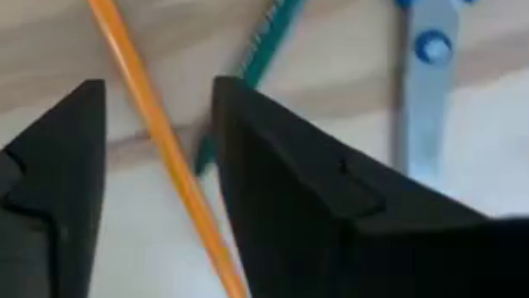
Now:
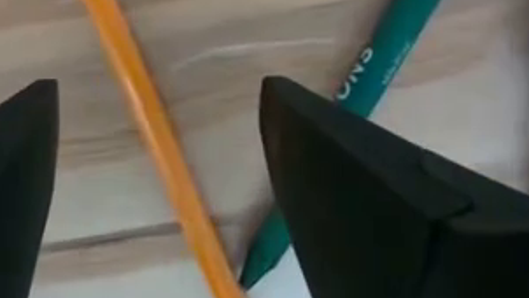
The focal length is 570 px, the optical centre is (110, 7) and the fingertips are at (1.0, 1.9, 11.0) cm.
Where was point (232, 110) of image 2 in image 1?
[184, 44]
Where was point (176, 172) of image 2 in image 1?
[145, 93]
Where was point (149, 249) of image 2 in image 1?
[125, 155]
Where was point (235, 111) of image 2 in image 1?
[186, 44]
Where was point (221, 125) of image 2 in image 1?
[175, 54]
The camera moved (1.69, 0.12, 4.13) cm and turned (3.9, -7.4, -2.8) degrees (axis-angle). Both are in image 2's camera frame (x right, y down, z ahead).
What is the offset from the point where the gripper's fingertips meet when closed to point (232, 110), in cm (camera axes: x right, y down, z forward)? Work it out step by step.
Same point in image 1: (184, 44)
Lens distortion: small
Without the rotation = (184, 44) rotated by (-3.9, 7.4, 2.8) degrees = (258, 90)
Disparity in x = 258 - 232 = 26 px
Pixels from centre = 258 - 110 = 148 px
Depth = (focal length * move right - pixels from centre * move ahead) / disparity = (570 * 1.69 - 148 * 4.13) / 26 = (963.3 - 611.24) / 26 = 352.06 / 26 = 13.5 cm
Right of the camera = (x - centre x) * depth / focal length = (232 - 110) * 13.5 / 570 = 2.9 cm
Down from the camera = (y - centre y) * depth / focal length = (110 - 7) * 13.5 / 570 = 2.4 cm
From the fingertips = (right, down, depth) - fingertips = (2.9, 2.4, 13.5) - (1.0, 1.9, 11.0) = (1.9, 0.5, 2.5) cm
If I closed now, would that point be between the fingertips? no
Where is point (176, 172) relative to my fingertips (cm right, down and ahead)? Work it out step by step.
Same point in image 1: (145, 93)
Lens distortion: small
Without the rotation = (145, 93) rotated by (-3.9, 7.4, 2.8) degrees = (215, 138)
Disparity in x = 215 - 176 = 39 px
Pixels from centre = 215 - 110 = 105 px
Depth = (focal length * move right - pixels from centre * move ahead) / disparity = (570 * 1.69 - 105 * 4.13) / 39 = (963.3 - 433.65) / 39 = 529.65 / 39 = 13.6 cm
Right of the camera = (x - centre x) * depth / focal length = (176 - 110) * 13.6 / 570 = 1.6 cm
Down from the camera = (y - centre y) * depth / focal length = (172 - 7) * 13.6 / 570 = 3.9 cm
From the fingertips = (right, down, depth) - fingertips = (1.6, 3.9, 13.6) - (1.0, 1.9, 11.0) = (0.6, 2.0, 2.6) cm
If I closed now, would that point be between the fingertips? no
